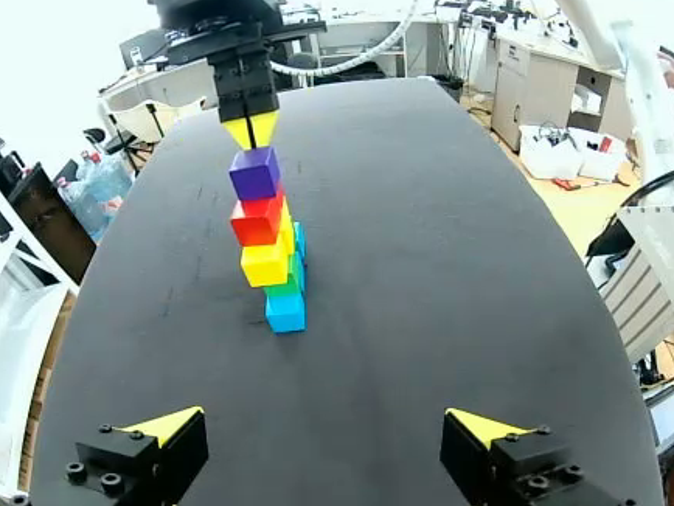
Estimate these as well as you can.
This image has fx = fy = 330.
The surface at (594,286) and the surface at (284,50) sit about 2.478 m from each other.
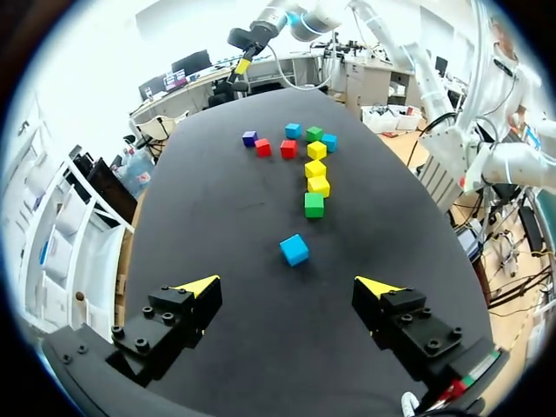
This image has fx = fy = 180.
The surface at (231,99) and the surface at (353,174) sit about 2.416 m from each other.
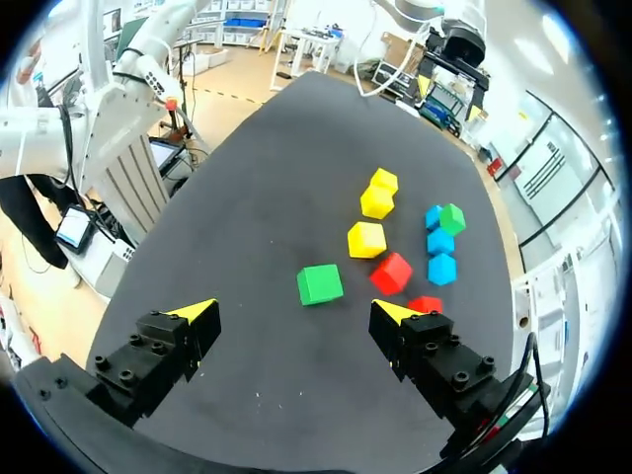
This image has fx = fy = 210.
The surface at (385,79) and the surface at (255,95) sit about 2.496 m from each other.
